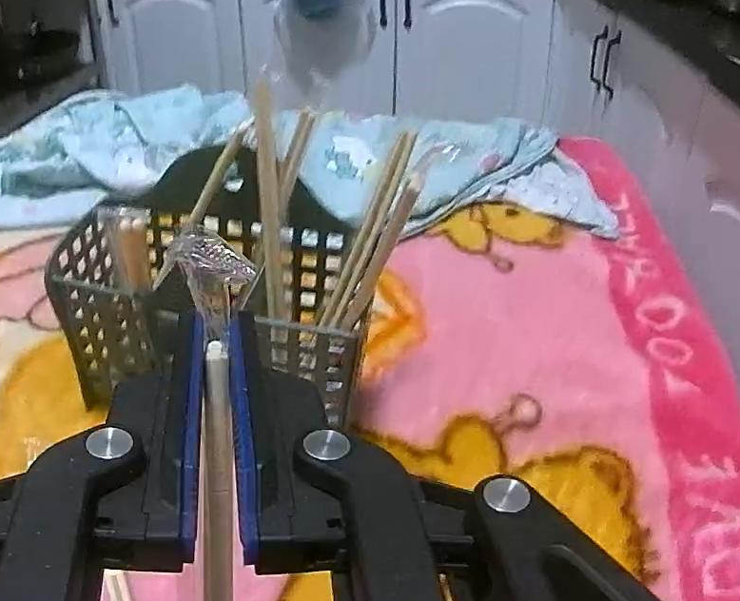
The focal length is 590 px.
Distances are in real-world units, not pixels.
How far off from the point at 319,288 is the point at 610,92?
0.857 metres

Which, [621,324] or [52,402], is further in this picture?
[621,324]

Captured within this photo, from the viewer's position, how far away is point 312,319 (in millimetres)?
363

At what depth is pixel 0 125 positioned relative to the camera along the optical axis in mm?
1063

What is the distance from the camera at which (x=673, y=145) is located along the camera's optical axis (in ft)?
2.324

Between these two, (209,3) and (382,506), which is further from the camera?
(209,3)

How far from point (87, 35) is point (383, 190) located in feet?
4.935

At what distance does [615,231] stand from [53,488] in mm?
575

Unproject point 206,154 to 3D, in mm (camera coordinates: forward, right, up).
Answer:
(309, -90, 81)

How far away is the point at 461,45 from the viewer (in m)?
1.372

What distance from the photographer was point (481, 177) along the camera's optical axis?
60.3 centimetres

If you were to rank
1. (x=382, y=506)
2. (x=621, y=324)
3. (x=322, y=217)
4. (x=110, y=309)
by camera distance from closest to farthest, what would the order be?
(x=382, y=506) < (x=110, y=309) < (x=322, y=217) < (x=621, y=324)

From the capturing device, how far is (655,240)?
54.7cm

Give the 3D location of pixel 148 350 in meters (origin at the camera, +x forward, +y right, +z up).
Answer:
(0.309, -0.121, -0.030)

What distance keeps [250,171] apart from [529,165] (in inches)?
16.66

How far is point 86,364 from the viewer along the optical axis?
0.330m

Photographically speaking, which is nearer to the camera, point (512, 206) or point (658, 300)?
point (658, 300)

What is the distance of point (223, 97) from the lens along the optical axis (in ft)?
2.131

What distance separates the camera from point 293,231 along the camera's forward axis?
33.1 cm

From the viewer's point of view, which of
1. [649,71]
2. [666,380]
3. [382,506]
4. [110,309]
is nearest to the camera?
[382,506]

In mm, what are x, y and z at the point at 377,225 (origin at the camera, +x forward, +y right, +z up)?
(318, 4, 40)

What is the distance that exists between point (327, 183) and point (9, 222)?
0.328 metres

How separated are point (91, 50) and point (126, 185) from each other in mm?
1181
